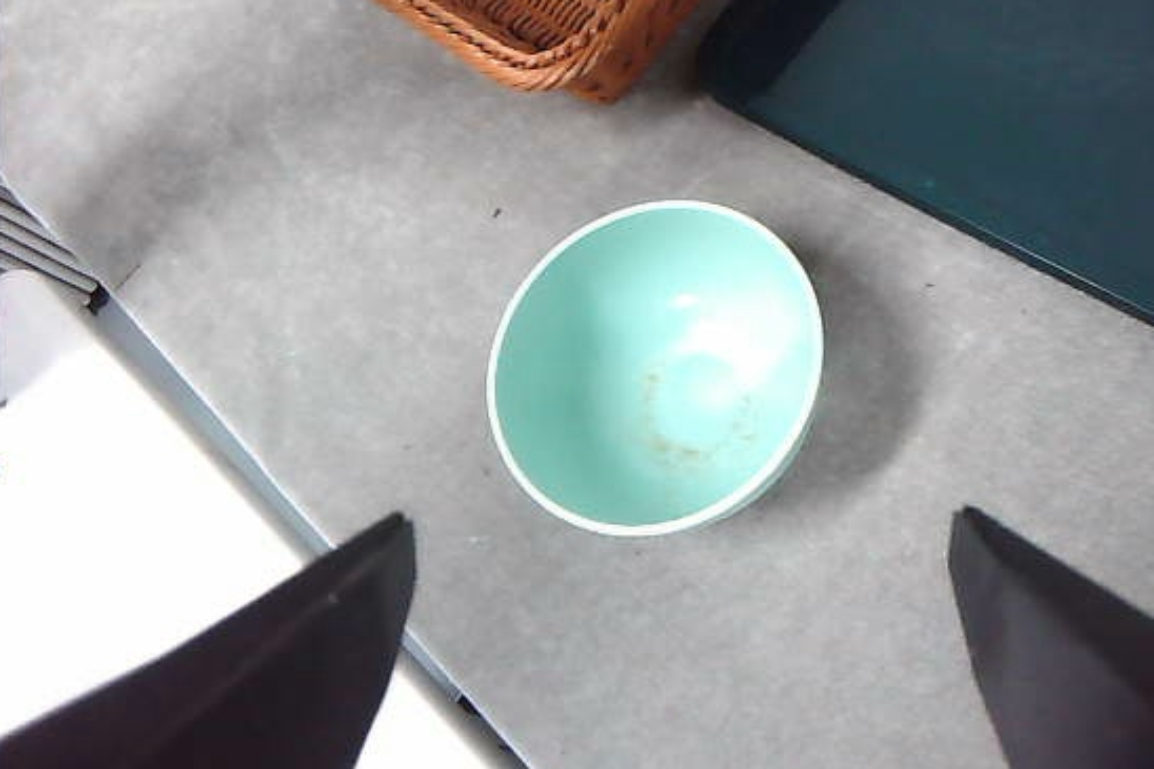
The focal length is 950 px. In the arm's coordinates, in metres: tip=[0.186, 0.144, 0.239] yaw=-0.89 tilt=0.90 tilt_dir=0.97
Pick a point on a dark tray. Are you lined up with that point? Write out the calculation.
Dark tray: pixel (1075, 62)
Spot straight below the gripper: (910, 704)
Error right in the image ~ 0.088 m
Error up in the image ~ 0.228 m
Image right, in the arm's axes = (cos(yaw), sin(yaw)) = (cos(-0.89), sin(-0.89)) = (0.629, -0.777)
Image up, in the arm's axes = (-sin(yaw), cos(yaw)) = (0.777, 0.629)
Move = error right * image right + error up * image up = 0.088 * (0.629, -0.777) + 0.228 * (0.777, 0.629) = (0.233, 0.075) m
Goal = tip + move = (0.186, 0.144) + (0.233, 0.075) = (0.419, 0.219) m
Distance to move = sqrt(0.233**2 + 0.075**2) = 0.245 m
Lined up (within 0.02 m)? 0.245 >= 0.02, so no
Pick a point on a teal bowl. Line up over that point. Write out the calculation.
Teal bowl: pixel (658, 348)
Spot straight below the gripper: (910, 704)
Error right in the image ~ -0.082 m
Error up in the image ~ 0.129 m
Image right, in the arm's axes = (cos(yaw), sin(yaw)) = (cos(-0.89), sin(-0.89)) = (0.629, -0.777)
Image up, in the arm's axes = (-sin(yaw), cos(yaw)) = (0.777, 0.629)
Move = error right * image right + error up * image up = -0.082 * (0.629, -0.777) + 0.129 * (0.777, 0.629) = (0.049, 0.145) m
Goal = tip + move = (0.186, 0.144) + (0.049, 0.145) = (0.235, 0.289) m
Distance to move = sqrt(0.049**2 + 0.145**2) = 0.153 m
Lined up to begin with (within 0.02 m)? 0.153 >= 0.02, so no
